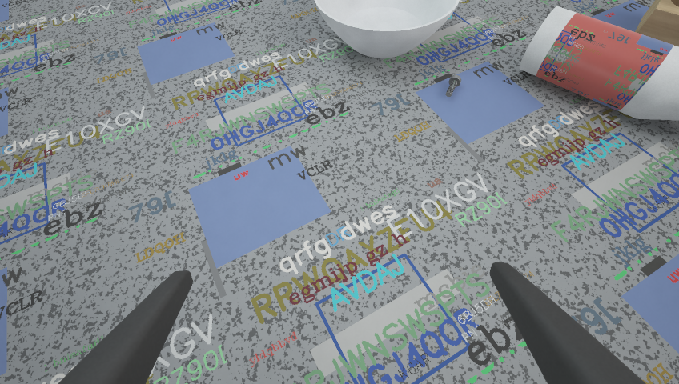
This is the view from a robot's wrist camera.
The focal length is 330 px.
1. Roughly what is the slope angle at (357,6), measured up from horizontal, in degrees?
50 degrees
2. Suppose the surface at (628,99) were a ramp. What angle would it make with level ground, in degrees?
84 degrees
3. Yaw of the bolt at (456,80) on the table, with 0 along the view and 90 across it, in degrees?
30 degrees
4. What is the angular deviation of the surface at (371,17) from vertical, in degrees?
90 degrees
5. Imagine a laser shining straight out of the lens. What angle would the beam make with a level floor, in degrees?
58 degrees
